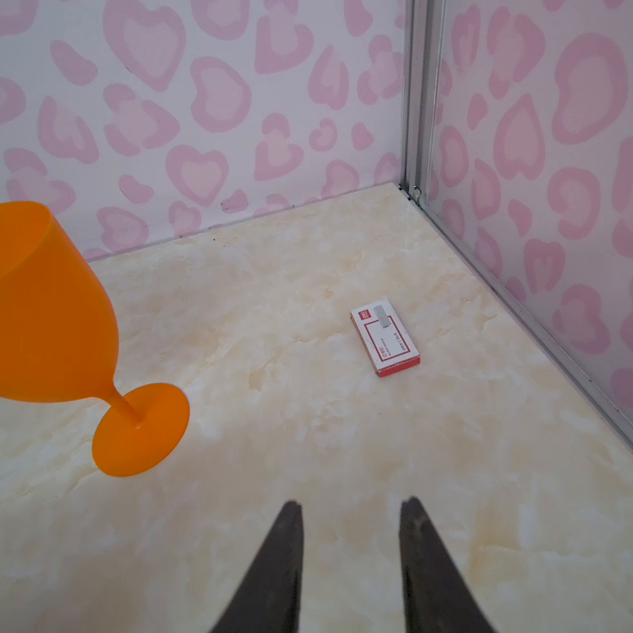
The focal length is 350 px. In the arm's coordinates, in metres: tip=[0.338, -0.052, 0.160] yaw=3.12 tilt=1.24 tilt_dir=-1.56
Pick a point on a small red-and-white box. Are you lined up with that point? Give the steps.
Small red-and-white box: at (394, 354)
Going straight down, the gripper lands at: (373, 610)
Gap right in the image ≈ 0.026 m
Gap up in the image ≈ 0.162 m
Image right, in the arm's axes = (cos(yaw), sin(yaw)) = (cos(3.12), sin(3.12)) = (-1.000, 0.022)
Image up, in the arm's axes = (-sin(yaw), cos(yaw)) = (-0.022, -1.000)
Move = gap right * image right + gap up * image up = 0.026 * (-1.000, 0.022) + 0.162 * (-0.022, -1.000) = (-0.030, -0.161) m
Target = tip + move = (0.338, -0.052) + (-0.030, -0.161) = (0.308, -0.213) m
Length of the move = sqrt((-0.030)^2 + (-0.161)^2) = 0.164 m
Lined up (within 0.02 m)? 0.164 >= 0.02, so no
